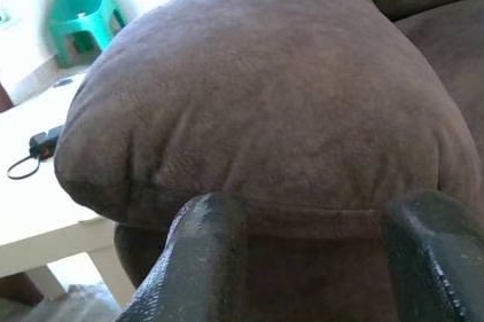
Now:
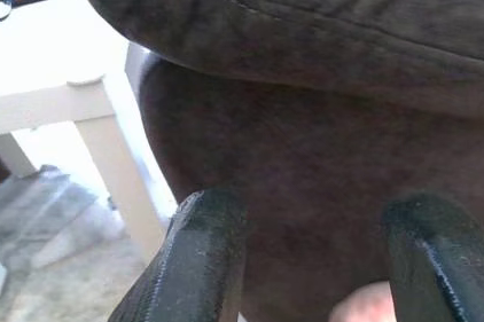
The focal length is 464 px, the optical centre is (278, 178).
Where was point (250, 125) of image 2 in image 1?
hidden
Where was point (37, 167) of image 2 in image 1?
[66, 289]
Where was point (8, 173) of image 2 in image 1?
[41, 297]
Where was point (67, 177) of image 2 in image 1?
[92, 294]
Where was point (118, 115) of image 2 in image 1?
hidden
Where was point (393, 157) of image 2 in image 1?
[306, 268]
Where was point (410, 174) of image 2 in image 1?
[324, 279]
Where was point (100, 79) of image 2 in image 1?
hidden
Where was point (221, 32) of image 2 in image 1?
[147, 209]
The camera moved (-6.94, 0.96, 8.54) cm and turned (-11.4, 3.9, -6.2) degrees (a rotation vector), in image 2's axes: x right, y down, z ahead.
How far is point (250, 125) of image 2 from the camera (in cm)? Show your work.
Match in image 1: hidden, so can't triangulate
Estimated depth ≈ 24.3 cm
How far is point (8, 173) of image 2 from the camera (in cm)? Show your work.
Match in image 1: (41, 297)
Lens distortion: small
With the camera's turn undone = (41, 297) rotated by (11.4, -3.9, 6.2) degrees = (0, 177)
Shift in x = 0 - 8 = -8 px, too small to triangulate
Estimated depth ≈ 92.7 cm
